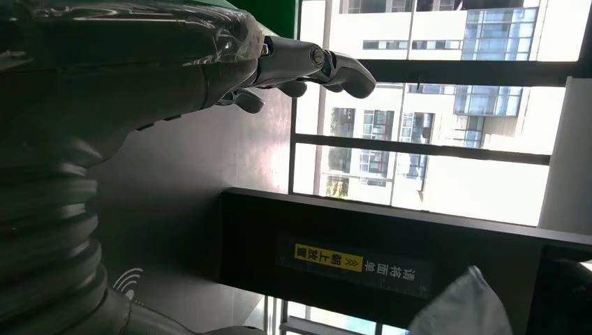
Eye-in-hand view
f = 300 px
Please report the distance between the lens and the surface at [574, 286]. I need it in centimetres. 29.1 centimetres.
